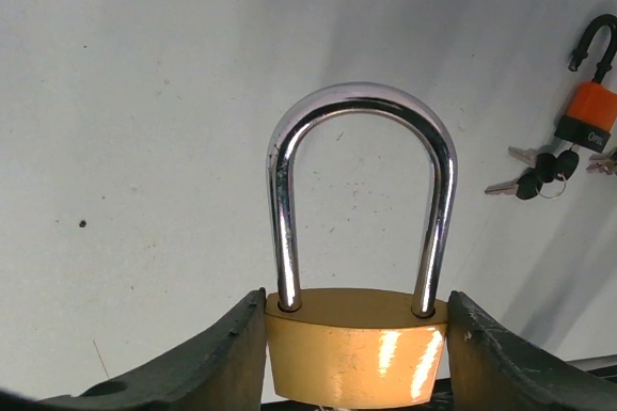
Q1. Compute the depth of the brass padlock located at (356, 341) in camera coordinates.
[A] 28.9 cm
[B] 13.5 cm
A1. [B]

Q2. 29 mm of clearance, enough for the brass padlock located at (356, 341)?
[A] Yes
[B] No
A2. [B]

